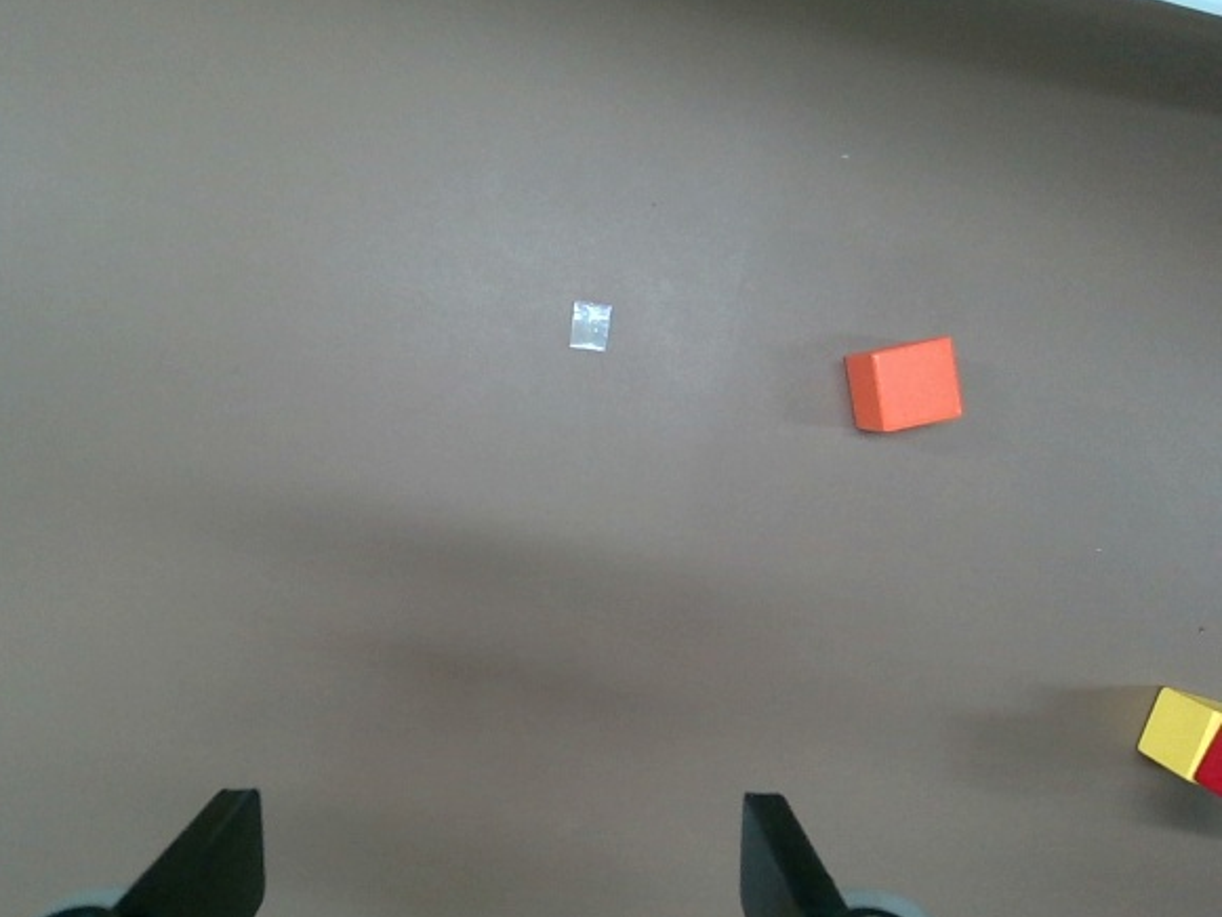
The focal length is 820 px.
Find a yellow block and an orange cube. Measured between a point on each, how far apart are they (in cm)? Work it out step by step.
Yellow block: pixel (1183, 724), depth ≈ 53.9 cm
Orange cube: pixel (907, 388), depth ≈ 49.1 cm
Difference across the image ≈ 29.9 cm
Depth difference = 53.9 − 49.1 = 4.8 cm
Total distance = √(difference across the image² + depth difference²) = √(29.9² + 4.8²) = 30.3 cm
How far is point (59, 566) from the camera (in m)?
0.556
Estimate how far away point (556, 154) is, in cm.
52.1
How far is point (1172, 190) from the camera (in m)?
0.522
